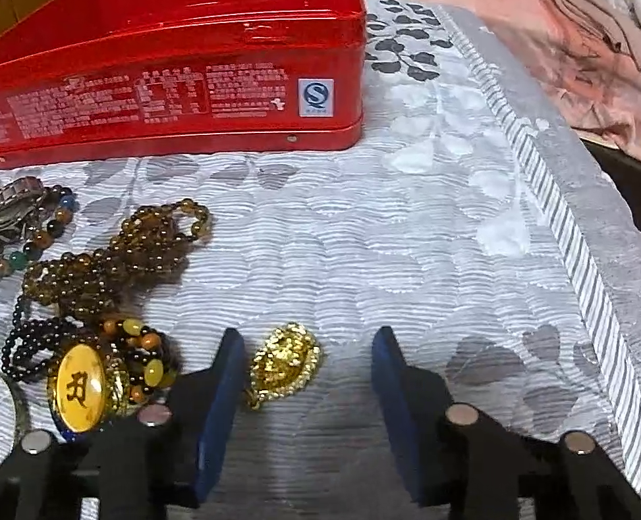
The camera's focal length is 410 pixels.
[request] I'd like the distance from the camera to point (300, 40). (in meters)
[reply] 0.146 meters
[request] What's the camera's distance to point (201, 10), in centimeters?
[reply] 31.6 centimeters
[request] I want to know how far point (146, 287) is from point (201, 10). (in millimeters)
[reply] 304 millimeters
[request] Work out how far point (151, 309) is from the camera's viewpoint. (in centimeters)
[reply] 13.6 centimeters
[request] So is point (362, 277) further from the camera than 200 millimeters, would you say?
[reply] No
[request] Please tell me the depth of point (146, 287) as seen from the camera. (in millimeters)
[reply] 141 millimeters
